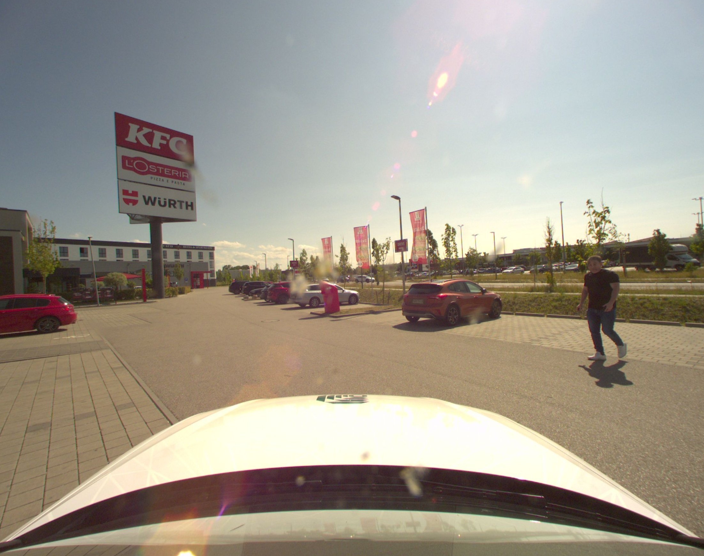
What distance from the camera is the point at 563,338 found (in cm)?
757

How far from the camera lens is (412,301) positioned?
10.5 m

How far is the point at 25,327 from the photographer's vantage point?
1047 cm

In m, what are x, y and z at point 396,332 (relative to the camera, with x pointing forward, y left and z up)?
(9.03, -1.26, -1.56)

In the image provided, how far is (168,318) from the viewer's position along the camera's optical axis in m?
15.5

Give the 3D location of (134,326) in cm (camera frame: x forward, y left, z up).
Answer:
(1225, 894, -196)

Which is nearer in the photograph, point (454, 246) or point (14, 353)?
point (14, 353)

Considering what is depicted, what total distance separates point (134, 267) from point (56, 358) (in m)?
70.5

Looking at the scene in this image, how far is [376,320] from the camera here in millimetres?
11972

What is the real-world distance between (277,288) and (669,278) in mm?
34968

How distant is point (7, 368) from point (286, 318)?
27.9 ft

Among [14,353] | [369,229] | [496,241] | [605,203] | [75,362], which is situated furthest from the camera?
[496,241]

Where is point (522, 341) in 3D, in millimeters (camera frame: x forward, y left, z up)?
(7388, -3945, -1465)

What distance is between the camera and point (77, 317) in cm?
1177

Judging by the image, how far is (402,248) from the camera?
56.0 ft

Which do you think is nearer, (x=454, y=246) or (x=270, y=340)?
(x=270, y=340)

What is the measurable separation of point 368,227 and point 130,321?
20098 mm

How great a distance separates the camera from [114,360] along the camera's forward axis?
21.5ft

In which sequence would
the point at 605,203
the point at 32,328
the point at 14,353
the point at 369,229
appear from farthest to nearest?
1. the point at 369,229
2. the point at 605,203
3. the point at 32,328
4. the point at 14,353

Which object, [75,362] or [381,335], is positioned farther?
[381,335]

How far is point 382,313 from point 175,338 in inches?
338

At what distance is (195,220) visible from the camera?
36933 mm

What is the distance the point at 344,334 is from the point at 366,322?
269 cm
